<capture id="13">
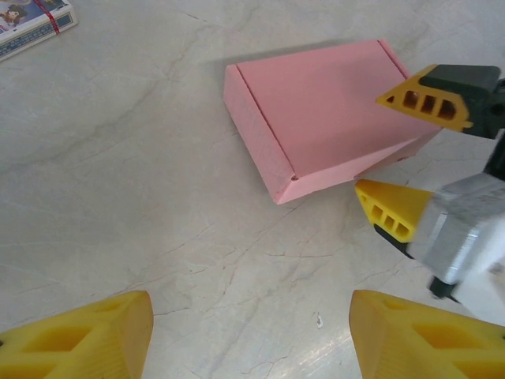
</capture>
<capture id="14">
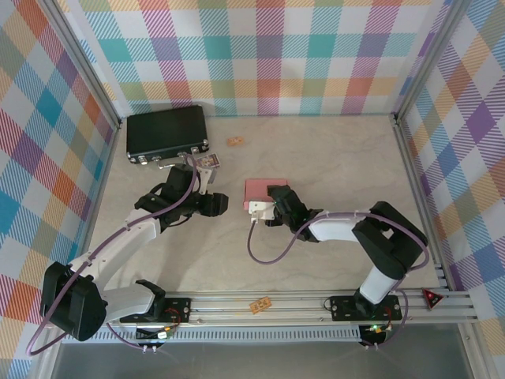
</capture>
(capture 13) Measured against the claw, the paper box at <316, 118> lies right.
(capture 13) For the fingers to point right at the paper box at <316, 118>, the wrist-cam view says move up.
